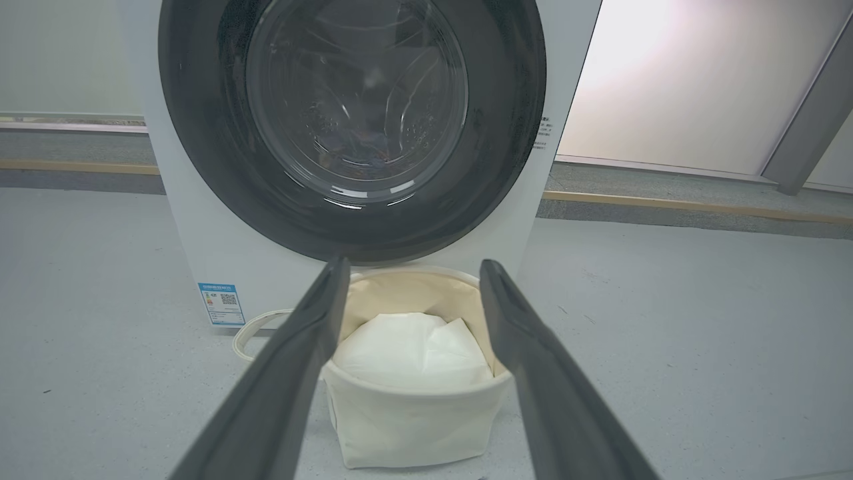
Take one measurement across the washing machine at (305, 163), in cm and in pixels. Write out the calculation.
Actual span ≈ 59.2 cm
Endpoints: (158, 163), (551, 163)
Apparent span = 551 - 158 = 393 px
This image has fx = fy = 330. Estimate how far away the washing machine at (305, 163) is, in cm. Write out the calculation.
Depth = focal length × actual span / apparent span = 330 × 59.2 / 393 = 49.7 cm
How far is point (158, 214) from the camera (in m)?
1.116
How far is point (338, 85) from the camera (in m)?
0.461
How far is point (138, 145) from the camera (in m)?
1.272
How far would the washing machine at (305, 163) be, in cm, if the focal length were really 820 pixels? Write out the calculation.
Depth = focal length × actual span / apparent span = 820 × 59.2 / 393 = 123.5 cm
